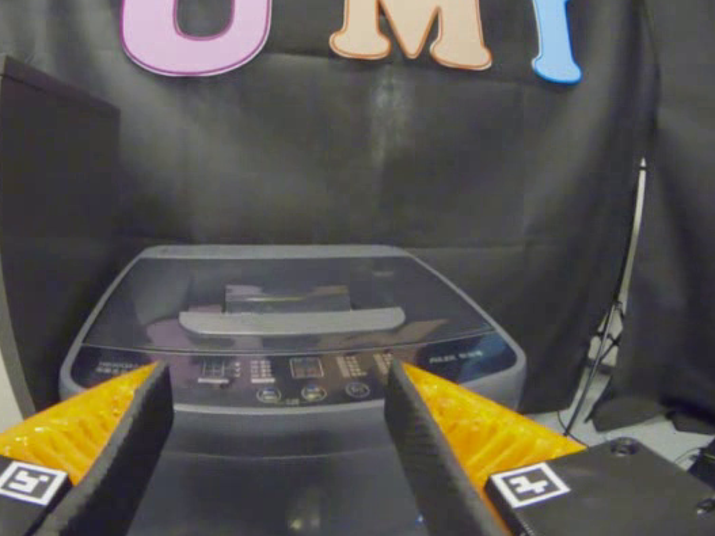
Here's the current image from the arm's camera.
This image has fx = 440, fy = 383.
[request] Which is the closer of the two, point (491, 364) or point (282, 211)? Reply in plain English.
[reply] Point (491, 364) is closer to the camera.
